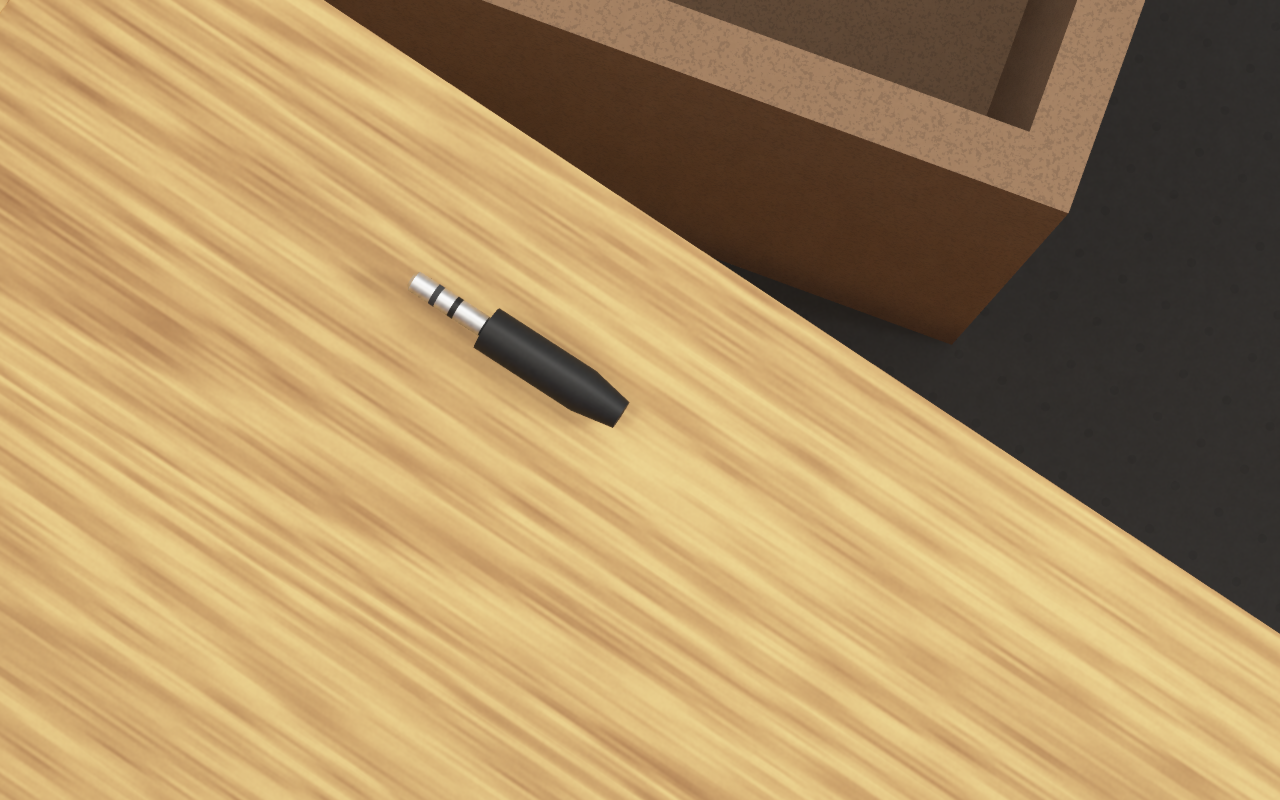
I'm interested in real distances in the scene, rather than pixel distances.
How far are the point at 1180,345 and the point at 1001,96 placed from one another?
90 mm

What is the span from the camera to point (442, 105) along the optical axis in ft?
1.585

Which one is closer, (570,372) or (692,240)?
(570,372)

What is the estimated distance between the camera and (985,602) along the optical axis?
0.476m

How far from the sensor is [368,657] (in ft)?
1.559

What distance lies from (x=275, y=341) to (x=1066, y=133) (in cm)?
16.5

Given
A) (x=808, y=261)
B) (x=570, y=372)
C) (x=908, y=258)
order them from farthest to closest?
(x=808, y=261)
(x=908, y=258)
(x=570, y=372)

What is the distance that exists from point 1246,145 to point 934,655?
34.7cm

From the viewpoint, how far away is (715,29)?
1.859 feet

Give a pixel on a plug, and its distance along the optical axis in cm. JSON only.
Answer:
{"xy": [528, 355], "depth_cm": 47.2}

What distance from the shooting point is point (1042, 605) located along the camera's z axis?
476mm

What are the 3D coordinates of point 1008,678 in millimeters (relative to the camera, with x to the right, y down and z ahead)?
(57, 43, 475)

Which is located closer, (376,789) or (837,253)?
(376,789)

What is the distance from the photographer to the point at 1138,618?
475 millimetres

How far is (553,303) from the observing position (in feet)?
1.576

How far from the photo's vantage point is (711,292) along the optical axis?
480 millimetres

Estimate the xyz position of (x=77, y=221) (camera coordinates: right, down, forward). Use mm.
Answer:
(-88, -28, 482)

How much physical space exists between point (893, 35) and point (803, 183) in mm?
165
